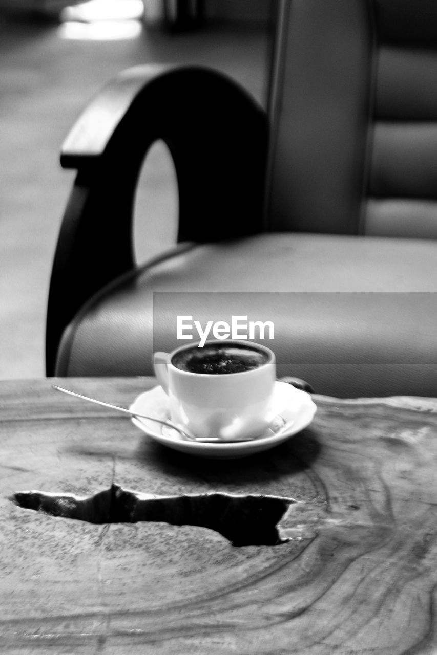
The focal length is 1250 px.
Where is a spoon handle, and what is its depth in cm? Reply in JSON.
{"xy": [121, 409], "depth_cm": 105.0}
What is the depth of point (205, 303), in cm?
148.1
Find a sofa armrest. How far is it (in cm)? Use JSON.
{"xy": [114, 170], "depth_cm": 154.9}
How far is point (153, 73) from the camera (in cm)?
161.2
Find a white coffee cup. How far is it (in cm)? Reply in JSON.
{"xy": [219, 390], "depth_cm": 99.3}
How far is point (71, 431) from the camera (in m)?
1.04
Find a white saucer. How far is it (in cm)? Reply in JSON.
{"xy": [284, 423], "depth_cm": 104.5}
